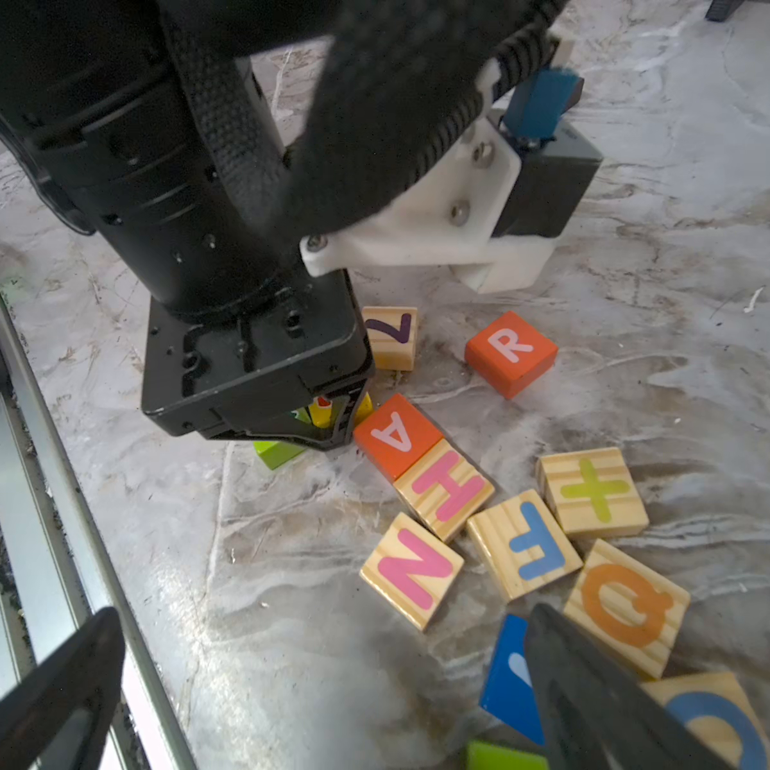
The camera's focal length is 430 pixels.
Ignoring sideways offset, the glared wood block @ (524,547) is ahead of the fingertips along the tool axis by 5.6cm.
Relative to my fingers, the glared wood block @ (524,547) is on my right.
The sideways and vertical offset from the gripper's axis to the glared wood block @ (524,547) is 7.3cm to the right and 3.5cm down.
